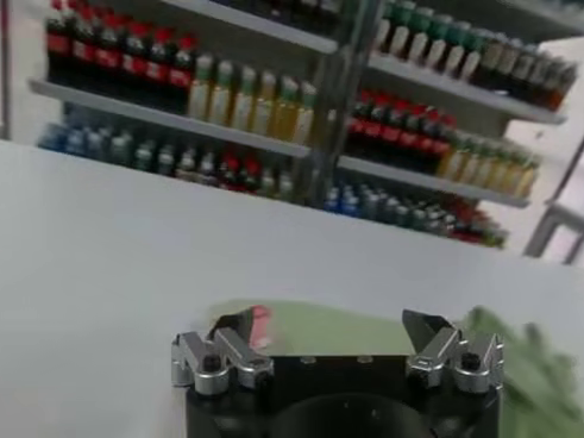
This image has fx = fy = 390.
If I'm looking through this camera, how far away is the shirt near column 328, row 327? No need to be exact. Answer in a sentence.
The camera sees the shirt near column 328, row 327 at a depth of 36 cm.

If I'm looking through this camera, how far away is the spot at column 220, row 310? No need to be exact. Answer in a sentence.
The camera sees the spot at column 220, row 310 at a depth of 34 cm.

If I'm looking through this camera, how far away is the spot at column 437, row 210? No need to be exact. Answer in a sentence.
The camera sees the spot at column 437, row 210 at a depth of 165 cm.

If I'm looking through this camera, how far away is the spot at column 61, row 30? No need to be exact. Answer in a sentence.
The camera sees the spot at column 61, row 30 at a depth of 118 cm.

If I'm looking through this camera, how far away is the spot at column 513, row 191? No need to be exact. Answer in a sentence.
The camera sees the spot at column 513, row 191 at a depth of 159 cm.

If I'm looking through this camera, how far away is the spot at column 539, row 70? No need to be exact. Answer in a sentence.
The camera sees the spot at column 539, row 70 at a depth of 144 cm.

